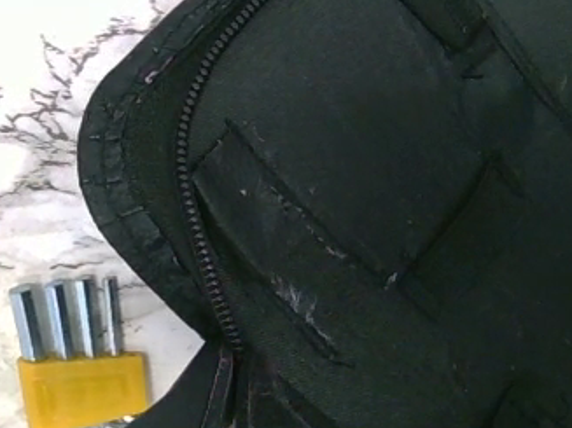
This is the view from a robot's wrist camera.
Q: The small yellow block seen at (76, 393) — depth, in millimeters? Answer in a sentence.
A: The small yellow block seen at (76, 393) lies at roughly 187 millimeters from the camera.
